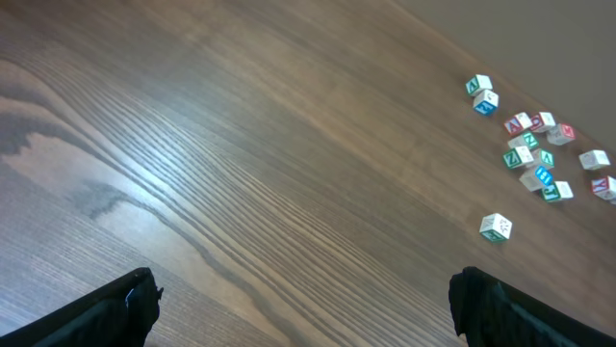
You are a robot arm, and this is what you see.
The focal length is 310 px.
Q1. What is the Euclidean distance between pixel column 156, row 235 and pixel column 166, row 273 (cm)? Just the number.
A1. 4.4

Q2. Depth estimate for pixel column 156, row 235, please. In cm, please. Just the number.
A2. 35.8

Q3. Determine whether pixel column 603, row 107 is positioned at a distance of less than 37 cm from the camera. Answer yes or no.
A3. no

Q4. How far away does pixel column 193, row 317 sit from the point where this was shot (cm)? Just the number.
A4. 33.9

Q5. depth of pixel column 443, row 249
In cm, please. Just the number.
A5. 45.9

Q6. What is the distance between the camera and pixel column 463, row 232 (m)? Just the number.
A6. 0.480

